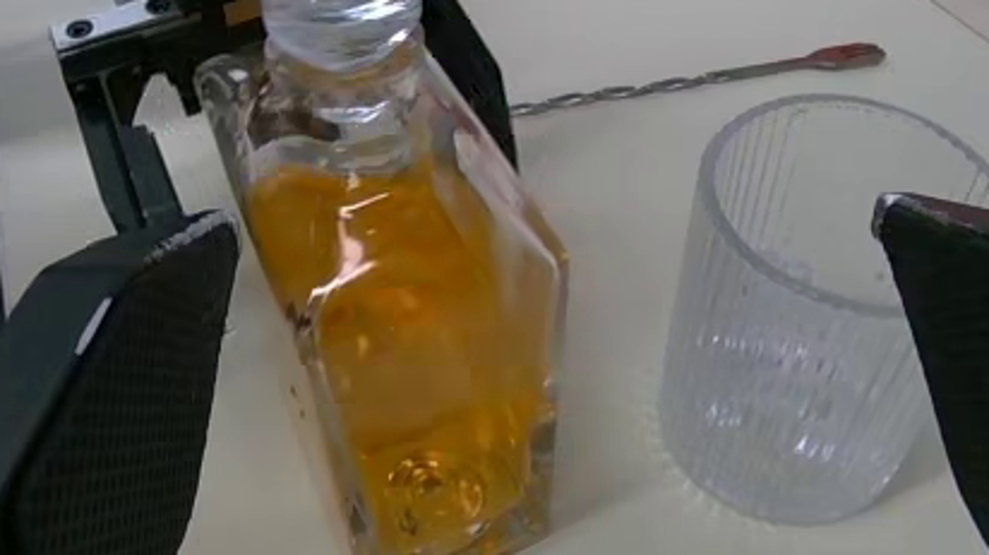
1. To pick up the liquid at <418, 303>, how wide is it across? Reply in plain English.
To fit around the liquid at <418, 303>, the fingers should spread 50 mm.
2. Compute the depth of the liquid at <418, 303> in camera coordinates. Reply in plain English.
The camera is separated from the liquid at <418, 303> by 173 mm.
